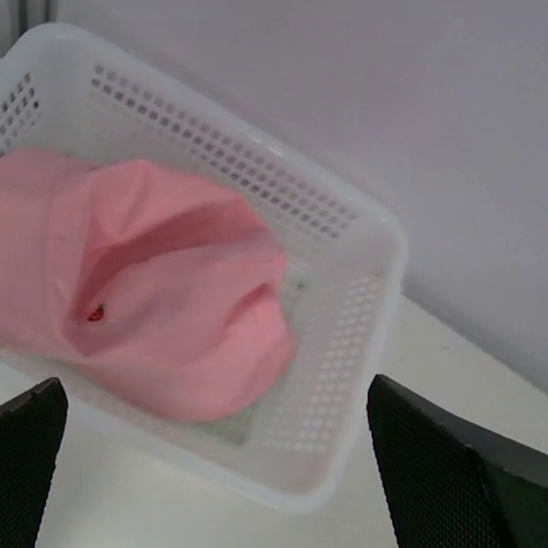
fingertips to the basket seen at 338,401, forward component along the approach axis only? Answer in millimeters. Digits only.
128
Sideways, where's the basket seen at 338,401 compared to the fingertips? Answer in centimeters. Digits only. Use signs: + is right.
9.2
